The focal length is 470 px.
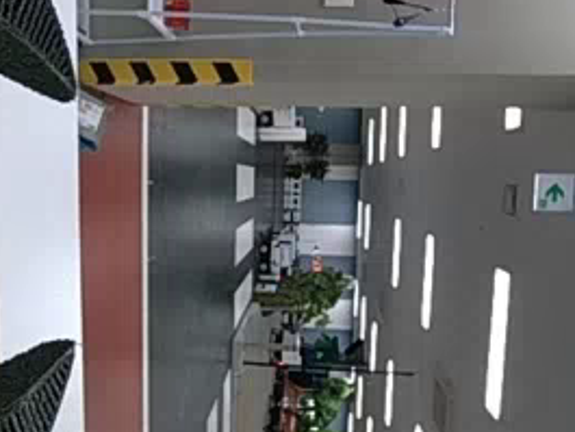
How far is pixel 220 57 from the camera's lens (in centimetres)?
201.4

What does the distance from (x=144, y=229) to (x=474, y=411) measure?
351.6 cm

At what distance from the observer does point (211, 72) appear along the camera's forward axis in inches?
80.43

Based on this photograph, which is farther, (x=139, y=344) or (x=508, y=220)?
(x=508, y=220)

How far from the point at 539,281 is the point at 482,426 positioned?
169.2 centimetres

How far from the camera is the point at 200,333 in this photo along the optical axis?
4.734m

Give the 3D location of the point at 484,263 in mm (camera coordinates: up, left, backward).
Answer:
(-442, -1819, -4430)

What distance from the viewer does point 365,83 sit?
84.58 inches

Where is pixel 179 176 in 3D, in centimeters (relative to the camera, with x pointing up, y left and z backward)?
(32.5, 90.6, -387.4)

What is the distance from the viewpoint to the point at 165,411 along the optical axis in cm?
367.2

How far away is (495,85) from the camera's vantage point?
7.019 ft

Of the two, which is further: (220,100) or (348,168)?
(348,168)

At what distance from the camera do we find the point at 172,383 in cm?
383.3

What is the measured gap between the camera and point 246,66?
201.3 centimetres

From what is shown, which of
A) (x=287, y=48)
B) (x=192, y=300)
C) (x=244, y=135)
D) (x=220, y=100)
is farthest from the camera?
(x=244, y=135)

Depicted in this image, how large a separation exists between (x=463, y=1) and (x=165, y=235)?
2540 millimetres

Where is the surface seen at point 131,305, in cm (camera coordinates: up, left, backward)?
(-56.5, 99.4, -292.9)

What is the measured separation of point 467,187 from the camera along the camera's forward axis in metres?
4.974

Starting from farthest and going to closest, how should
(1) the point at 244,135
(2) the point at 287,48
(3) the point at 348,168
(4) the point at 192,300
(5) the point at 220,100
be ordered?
1. (3) the point at 348,168
2. (1) the point at 244,135
3. (4) the point at 192,300
4. (5) the point at 220,100
5. (2) the point at 287,48

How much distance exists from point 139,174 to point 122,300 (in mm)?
807

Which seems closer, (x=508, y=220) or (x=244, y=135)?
(x=508, y=220)

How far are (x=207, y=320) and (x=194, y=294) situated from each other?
67.4 cm

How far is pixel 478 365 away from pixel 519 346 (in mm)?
906
